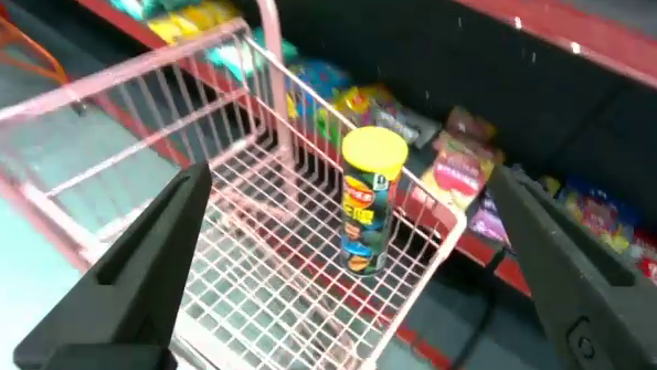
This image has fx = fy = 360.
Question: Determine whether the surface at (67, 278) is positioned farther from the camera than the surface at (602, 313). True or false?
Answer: True

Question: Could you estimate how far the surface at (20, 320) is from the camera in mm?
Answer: 1040 mm

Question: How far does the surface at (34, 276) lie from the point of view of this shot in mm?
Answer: 1112 mm

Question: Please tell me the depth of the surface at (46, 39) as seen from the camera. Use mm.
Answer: 1667 mm

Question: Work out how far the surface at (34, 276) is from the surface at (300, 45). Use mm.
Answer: 1091 mm

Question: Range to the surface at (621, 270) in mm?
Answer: 84 mm

